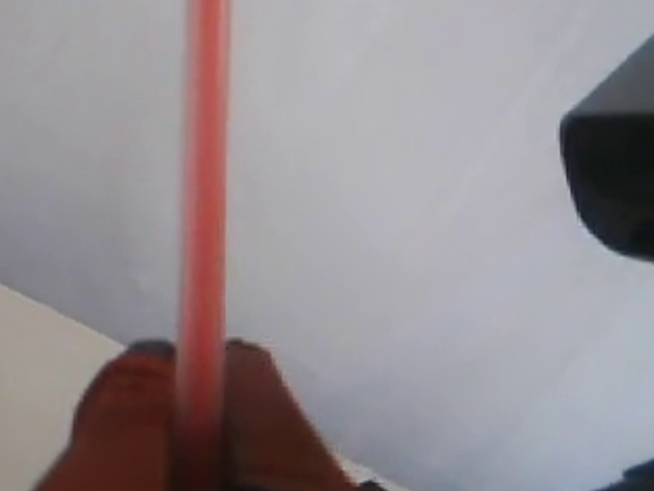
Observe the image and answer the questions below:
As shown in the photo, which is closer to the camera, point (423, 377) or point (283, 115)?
point (283, 115)

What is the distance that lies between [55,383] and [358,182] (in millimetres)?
303

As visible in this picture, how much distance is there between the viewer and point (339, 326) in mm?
874

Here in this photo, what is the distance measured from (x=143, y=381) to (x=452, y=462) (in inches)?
36.30

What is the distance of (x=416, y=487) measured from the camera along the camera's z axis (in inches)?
39.34

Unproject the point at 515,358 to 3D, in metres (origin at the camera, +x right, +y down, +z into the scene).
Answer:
(0.162, 0.097, 0.954)

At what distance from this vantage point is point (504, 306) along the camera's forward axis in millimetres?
919

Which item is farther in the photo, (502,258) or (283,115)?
(502,258)

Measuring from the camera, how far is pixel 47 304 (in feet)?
2.512

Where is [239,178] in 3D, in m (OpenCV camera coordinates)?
(-0.065, -0.050, 0.770)

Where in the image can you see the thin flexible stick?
[207,61]

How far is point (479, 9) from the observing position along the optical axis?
30.21 inches

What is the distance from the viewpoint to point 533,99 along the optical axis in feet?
2.698

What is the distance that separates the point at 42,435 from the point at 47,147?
0.233m

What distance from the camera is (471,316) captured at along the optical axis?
2.999ft

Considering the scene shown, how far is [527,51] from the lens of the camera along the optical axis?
0.799m

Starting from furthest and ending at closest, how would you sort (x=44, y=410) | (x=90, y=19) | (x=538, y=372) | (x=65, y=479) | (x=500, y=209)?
(x=538, y=372)
(x=500, y=209)
(x=90, y=19)
(x=44, y=410)
(x=65, y=479)

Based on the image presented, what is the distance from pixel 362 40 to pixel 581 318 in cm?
35.2
